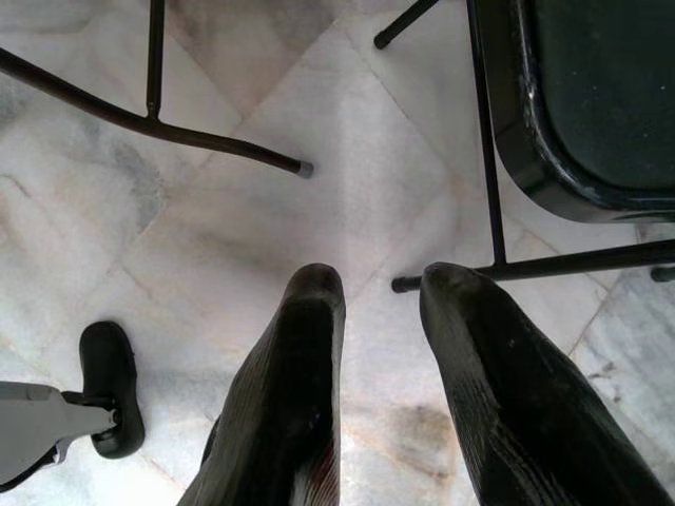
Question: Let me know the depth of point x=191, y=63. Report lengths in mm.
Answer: 703

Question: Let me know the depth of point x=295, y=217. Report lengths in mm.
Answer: 679

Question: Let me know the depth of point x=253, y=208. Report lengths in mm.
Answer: 677

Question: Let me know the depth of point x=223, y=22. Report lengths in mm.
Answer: 716

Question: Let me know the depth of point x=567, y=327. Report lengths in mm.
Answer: 687

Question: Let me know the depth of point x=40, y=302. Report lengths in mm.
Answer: 642

